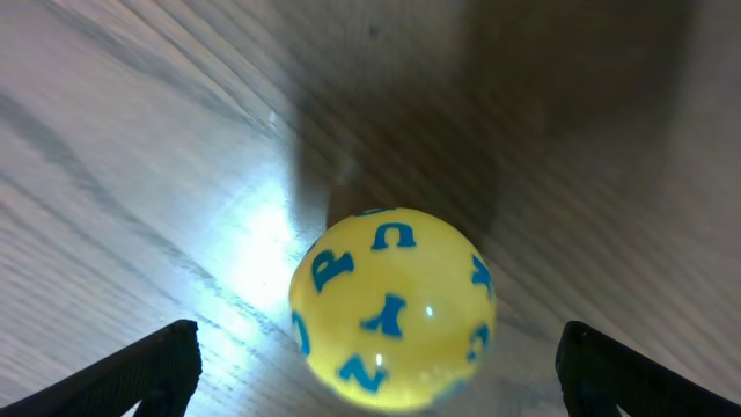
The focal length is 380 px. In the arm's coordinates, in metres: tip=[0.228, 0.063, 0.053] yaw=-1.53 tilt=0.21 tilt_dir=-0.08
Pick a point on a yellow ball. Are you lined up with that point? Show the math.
Yellow ball: pixel (391, 312)
Spot straight below the gripper: (369, 339)
Offset right in the image ~ 0.005 m
Offset up in the image ~ 0.007 m
Image right, in the arm's axes = (cos(yaw), sin(yaw)) = (cos(-1.53), sin(-1.53)) = (0.041, -0.999)
Image up, in the arm's axes = (-sin(yaw), cos(yaw)) = (0.999, 0.041)
Move = offset right * image right + offset up * image up = 0.005 * (0.041, -0.999) + 0.007 * (0.999, 0.041) = (0.007, -0.005) m
Target = tip + move = (0.228, 0.063) + (0.007, -0.005) = (0.235, 0.058) m
Distance to move = sqrt(0.007**2 + (-0.005)**2) = 0.009 m
Lined up (within 0.02 m)? 0.009 < 0.02, so yes
